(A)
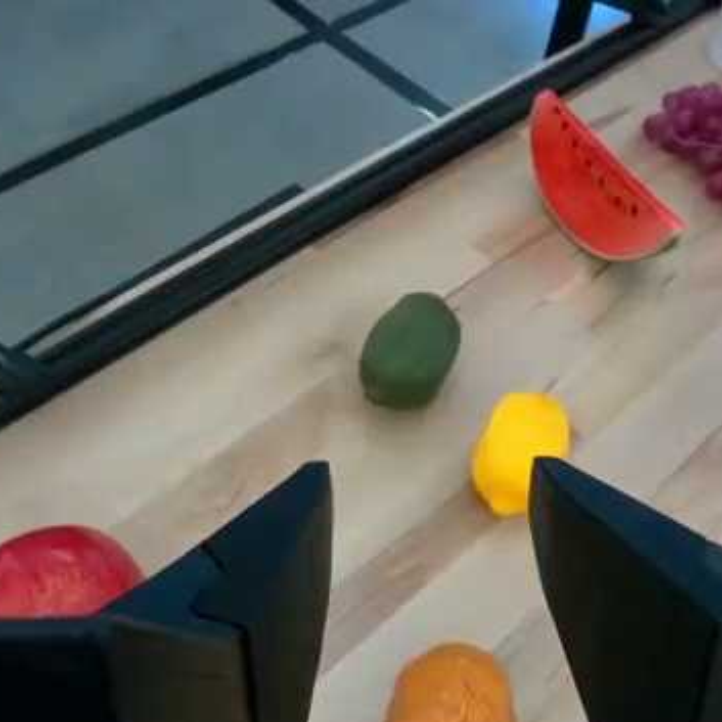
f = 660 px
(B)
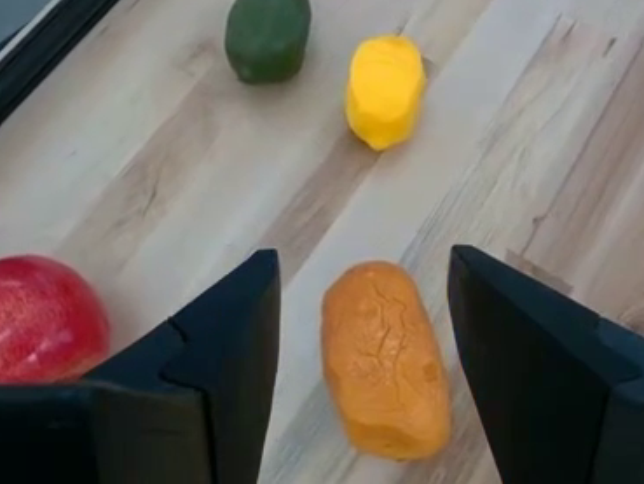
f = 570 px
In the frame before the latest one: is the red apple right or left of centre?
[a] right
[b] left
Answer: b
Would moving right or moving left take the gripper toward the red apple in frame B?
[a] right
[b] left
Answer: b
